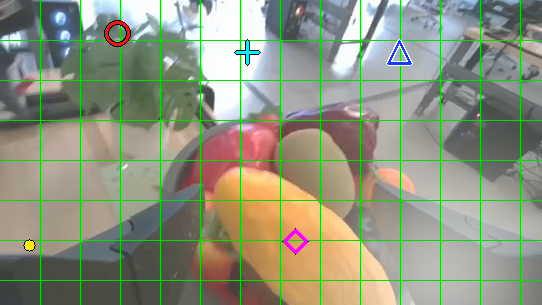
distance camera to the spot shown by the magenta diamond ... 0.12m.
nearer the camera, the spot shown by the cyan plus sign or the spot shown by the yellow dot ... The spot shown by the yellow dot.
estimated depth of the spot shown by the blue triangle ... 4.16m.
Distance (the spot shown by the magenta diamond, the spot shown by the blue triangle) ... 4.74m.
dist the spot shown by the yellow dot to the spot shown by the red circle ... 0.29m.
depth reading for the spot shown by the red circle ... 0.35m.
